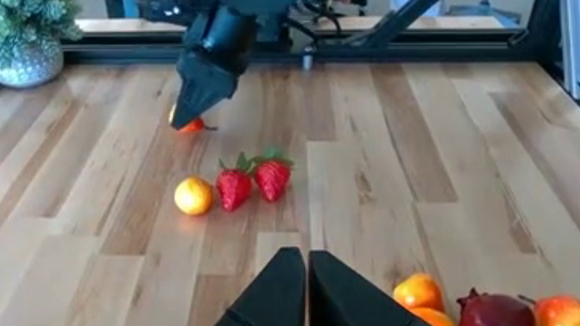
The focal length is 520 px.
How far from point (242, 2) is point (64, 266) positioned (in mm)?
253

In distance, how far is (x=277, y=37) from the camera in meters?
0.71

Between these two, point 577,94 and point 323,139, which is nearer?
point 323,139

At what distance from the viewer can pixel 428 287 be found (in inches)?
13.61

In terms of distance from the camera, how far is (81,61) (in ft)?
2.34

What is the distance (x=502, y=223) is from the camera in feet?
1.45

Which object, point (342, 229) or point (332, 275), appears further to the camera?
point (342, 229)

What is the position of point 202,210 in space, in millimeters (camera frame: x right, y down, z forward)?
(-76, 41, 439)

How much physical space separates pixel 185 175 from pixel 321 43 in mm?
313

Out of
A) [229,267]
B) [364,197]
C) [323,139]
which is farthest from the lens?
[323,139]

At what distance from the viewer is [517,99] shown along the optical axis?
633 mm

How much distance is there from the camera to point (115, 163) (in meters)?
0.51

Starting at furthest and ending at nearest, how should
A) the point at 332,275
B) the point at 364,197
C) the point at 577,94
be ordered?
the point at 577,94 → the point at 364,197 → the point at 332,275

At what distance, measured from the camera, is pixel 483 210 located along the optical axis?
17.96 inches

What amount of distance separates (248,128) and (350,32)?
266 mm

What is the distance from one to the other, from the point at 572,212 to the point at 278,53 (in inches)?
16.22

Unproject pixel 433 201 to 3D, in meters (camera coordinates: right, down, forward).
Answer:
(0.126, 0.035, 0.466)

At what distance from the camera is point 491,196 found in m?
0.47

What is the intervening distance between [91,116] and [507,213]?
0.45 meters

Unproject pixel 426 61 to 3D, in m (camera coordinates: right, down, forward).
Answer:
(0.184, -0.137, 0.718)

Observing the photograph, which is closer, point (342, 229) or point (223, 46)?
point (342, 229)

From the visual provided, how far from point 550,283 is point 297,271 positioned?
1.169 ft

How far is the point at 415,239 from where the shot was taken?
42.5 cm
